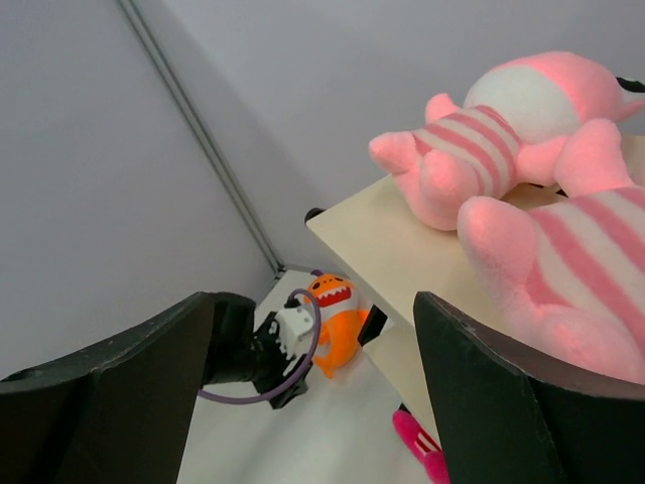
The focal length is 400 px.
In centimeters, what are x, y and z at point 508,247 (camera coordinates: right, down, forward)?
(7.8, 0.1, 16.4)

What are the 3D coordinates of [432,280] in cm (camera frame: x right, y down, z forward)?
(7.4, 2.4, 26.6)

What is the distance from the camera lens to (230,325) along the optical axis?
505 mm

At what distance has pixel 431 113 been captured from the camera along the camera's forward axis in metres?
0.331

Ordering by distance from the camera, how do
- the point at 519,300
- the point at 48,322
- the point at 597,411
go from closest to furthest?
the point at 597,411
the point at 519,300
the point at 48,322

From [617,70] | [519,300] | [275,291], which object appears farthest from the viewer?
[275,291]

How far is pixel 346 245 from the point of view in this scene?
0.330 meters

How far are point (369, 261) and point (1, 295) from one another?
681 mm

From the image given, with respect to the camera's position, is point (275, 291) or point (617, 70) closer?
point (617, 70)

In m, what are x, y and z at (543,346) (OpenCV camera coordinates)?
(0.082, 0.038, 0.145)

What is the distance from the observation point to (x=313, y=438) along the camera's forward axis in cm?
68.0

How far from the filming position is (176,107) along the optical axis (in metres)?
0.883

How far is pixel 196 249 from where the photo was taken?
0.951 meters

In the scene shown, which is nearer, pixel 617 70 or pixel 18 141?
pixel 617 70

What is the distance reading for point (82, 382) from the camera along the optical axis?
68mm

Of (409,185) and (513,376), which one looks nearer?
(513,376)

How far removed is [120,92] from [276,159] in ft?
1.109

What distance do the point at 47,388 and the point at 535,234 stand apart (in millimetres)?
173

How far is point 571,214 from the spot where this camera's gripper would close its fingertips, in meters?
0.119

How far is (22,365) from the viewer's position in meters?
0.689

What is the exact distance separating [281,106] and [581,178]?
64.9 cm

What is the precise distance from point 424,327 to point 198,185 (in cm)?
88.7

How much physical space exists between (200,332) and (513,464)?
9.7 centimetres

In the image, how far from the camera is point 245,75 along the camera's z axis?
75.7 centimetres

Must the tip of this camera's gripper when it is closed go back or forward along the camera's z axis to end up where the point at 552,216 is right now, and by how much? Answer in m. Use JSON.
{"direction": "forward", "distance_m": 0.024}

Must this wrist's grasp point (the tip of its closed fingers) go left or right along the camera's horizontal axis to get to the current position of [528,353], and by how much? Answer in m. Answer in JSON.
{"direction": "right", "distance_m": 0.051}

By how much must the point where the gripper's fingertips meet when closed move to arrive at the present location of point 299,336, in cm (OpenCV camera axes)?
(-2.8, 10.6, 40.1)
